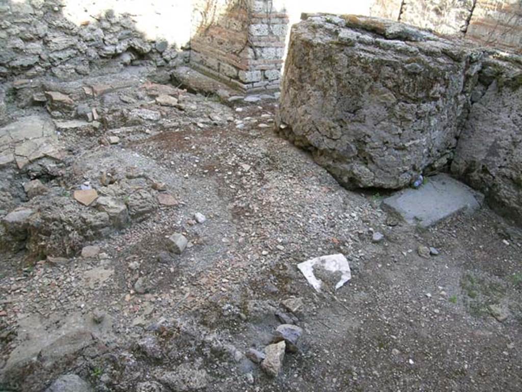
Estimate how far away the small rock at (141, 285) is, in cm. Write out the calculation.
Opposite edges: (141, 276), (141, 294)
True size ≈ 10.0 cm
Size in the image = 294 - 276 = 18 px
Focal length ≈ 430 px
Distance = focal length × true size / size in the image = 430 × 10.0 / 18 = 238.9 cm
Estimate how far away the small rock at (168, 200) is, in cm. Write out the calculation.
Opposite edges: (157, 198), (177, 201)
True size ≈ 14.8 cm
Size in the image = √((177 - 157)² + (201 - 198)²) = 20 px
Distance = focal length × true size / size in the image = 430 × 14.8 / 20 = 318.2 cm
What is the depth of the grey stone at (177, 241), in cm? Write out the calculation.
Opposite edges: (177, 232), (177, 254)
True size ≈ 13.4 cm
Size in the image = 254 - 232 = 22 px
Distance = focal length × true size / size in the image = 430 × 13.4 / 22 = 261.9 cm
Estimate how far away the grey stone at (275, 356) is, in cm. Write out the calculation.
Opposite edges: (281, 340), (274, 376)
True size ≈ 17.9 cm
Size in the image = √((281 - 274)² + (376 - 340)²) = 37 px
Distance = focal length × true size / size in the image = 430 × 17.9 / 37 = 208.0 cm
